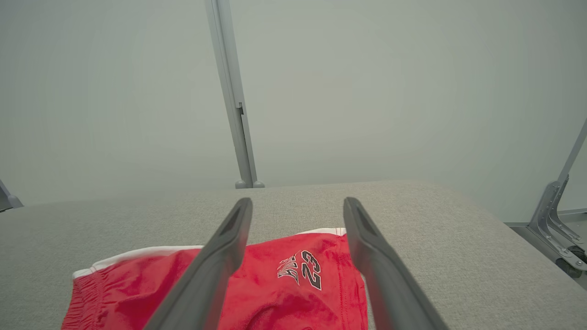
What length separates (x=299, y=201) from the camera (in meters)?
0.409

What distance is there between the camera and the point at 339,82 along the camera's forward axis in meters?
0.626

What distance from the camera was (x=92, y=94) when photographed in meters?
0.679

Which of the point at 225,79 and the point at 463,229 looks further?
the point at 225,79

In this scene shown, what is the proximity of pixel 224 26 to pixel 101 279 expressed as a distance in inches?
24.78

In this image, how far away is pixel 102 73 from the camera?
0.651 m

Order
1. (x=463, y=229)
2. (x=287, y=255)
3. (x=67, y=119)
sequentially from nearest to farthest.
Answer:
(x=287, y=255)
(x=463, y=229)
(x=67, y=119)

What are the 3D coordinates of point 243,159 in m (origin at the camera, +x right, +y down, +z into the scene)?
(-0.168, -0.079, 0.764)

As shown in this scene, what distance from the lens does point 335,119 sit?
67.3 centimetres

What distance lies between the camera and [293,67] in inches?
24.20

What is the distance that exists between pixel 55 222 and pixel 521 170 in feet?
4.038

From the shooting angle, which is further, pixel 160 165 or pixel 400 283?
pixel 160 165

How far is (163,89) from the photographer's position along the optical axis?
0.667 metres

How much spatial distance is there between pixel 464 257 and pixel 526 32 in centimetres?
67.0

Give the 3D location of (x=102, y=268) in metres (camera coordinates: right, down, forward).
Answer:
(-0.185, 0.083, 0.213)

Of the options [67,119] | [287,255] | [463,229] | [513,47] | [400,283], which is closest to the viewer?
[400,283]

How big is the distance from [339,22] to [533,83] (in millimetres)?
564

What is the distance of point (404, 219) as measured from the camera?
0.343 m

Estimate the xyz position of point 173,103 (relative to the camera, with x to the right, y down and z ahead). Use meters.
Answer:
(-0.368, -0.242, 0.685)

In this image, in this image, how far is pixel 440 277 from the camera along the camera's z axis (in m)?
0.246

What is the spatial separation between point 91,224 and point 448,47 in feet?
2.895

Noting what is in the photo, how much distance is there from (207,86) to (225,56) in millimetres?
102

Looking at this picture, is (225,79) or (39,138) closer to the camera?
(225,79)
